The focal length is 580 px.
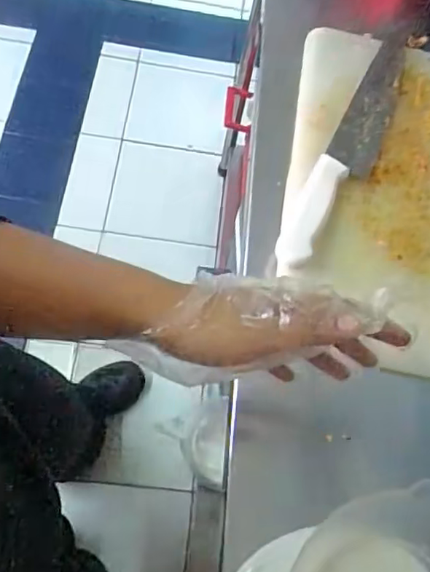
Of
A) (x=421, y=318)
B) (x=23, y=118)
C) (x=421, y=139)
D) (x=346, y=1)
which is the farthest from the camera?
(x=23, y=118)

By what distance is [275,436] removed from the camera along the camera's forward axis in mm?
673

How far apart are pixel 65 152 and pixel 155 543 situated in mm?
1066

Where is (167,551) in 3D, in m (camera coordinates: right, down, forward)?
(-0.104, 0.588, 1.301)

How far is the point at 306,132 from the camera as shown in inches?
23.09

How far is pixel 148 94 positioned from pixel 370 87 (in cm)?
126.3

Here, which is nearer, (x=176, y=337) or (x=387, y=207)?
(x=176, y=337)

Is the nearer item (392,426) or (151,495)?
(392,426)

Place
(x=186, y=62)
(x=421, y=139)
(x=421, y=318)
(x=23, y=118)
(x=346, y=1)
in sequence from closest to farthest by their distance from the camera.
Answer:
(x=421, y=318), (x=421, y=139), (x=346, y=1), (x=23, y=118), (x=186, y=62)

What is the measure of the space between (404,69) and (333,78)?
0.10 m

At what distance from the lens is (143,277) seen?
34.6cm

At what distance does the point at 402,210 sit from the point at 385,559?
0.32 m

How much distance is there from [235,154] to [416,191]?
104.1cm

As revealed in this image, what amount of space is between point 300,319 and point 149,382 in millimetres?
1143

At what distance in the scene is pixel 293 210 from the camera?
537 mm

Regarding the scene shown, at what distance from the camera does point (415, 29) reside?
2.276 feet

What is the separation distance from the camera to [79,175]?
1.74 meters

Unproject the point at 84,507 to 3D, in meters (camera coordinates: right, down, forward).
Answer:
(-0.278, 0.474, 1.253)

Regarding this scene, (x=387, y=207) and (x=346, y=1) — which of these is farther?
(x=346, y=1)

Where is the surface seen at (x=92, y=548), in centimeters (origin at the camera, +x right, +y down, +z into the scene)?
(-25.3, 54.4, 122.0)

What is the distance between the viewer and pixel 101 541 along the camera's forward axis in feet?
4.21

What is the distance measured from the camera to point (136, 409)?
1378 millimetres

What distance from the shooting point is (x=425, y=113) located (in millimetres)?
638
